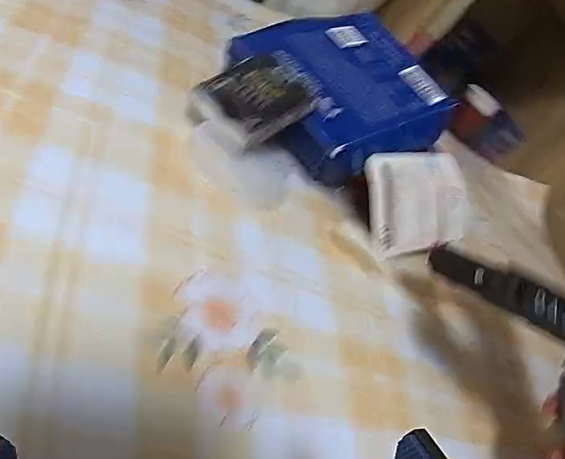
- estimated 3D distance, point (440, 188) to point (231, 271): 20.2 cm.
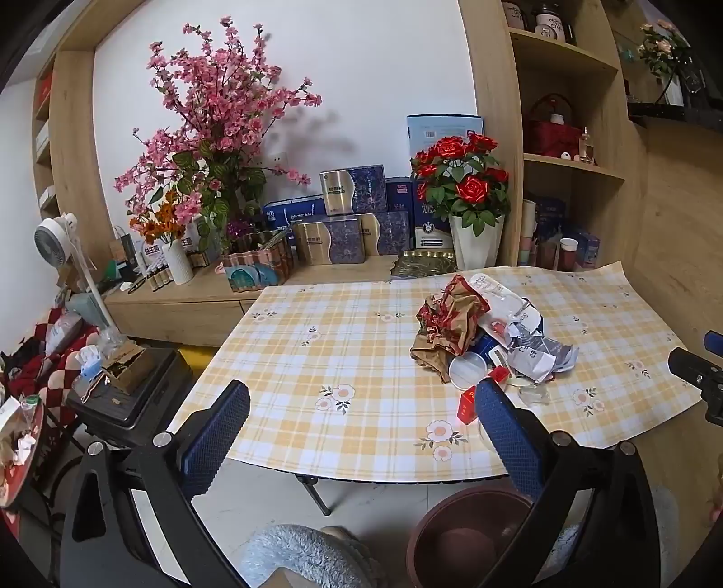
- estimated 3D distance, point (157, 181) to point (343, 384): 93.1 cm.
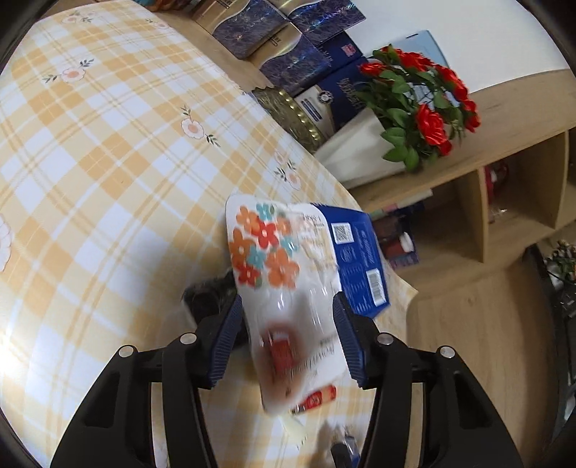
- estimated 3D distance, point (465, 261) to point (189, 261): 83.7 cm.
